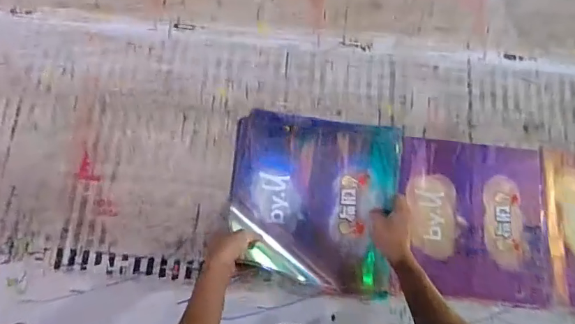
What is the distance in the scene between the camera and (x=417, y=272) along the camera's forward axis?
71.7 centimetres

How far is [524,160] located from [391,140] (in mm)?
282

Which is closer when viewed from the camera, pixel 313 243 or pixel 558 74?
pixel 313 243

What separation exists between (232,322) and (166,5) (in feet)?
2.191

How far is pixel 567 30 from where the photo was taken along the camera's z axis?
3.356 feet

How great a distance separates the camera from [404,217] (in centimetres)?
85.3

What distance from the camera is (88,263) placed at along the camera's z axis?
859 mm

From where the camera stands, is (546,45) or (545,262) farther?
(546,45)

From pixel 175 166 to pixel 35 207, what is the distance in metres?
0.274

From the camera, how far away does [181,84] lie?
956 mm

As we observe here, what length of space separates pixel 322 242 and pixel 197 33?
51.0 cm

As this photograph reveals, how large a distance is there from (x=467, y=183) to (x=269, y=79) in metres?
0.456

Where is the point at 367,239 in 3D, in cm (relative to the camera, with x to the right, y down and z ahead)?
(15.1, 14.5, 86.9)

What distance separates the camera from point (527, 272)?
89.9cm

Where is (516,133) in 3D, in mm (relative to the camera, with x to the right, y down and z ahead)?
(480, -61, 965)

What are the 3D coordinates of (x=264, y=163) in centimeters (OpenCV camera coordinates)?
(-4.5, 0.3, 92.2)

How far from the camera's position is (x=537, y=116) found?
0.981 meters

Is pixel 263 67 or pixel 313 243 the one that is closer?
pixel 313 243

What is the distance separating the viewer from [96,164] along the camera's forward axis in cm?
90.9

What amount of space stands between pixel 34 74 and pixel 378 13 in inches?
29.11

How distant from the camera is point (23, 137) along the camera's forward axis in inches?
36.31
